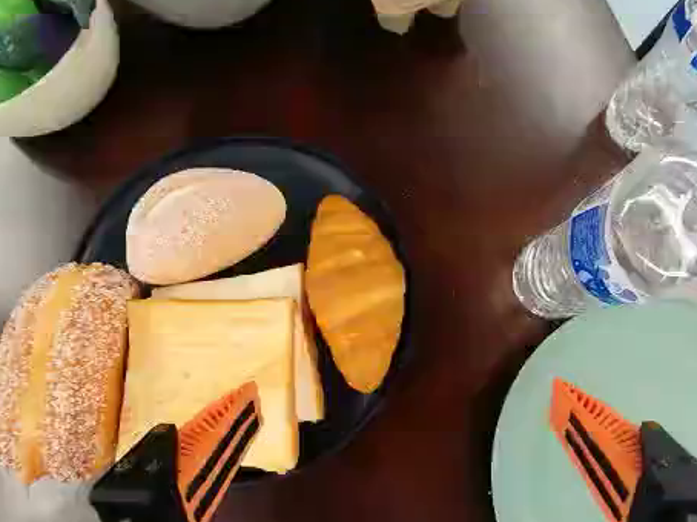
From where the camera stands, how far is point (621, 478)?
102mm

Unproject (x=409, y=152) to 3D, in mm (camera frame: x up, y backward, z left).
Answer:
(88, -309, -51)

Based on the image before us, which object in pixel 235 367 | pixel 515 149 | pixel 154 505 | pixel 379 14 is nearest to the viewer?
pixel 154 505

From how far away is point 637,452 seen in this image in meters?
0.10

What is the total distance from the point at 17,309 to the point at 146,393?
88 millimetres

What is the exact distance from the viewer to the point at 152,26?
0.37 metres

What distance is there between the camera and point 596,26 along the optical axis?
12.50 inches

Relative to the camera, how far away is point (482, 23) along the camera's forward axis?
332 millimetres

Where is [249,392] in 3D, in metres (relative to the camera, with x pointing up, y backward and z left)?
(-0.062, -0.174, 0.045)

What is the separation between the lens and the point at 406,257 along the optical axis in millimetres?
272

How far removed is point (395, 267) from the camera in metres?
0.25

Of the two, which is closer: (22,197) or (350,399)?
(350,399)

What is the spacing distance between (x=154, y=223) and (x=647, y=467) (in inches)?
11.01

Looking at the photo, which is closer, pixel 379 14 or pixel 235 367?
pixel 235 367

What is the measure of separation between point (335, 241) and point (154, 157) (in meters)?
0.18

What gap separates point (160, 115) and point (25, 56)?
0.09 metres

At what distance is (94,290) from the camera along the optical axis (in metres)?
0.25
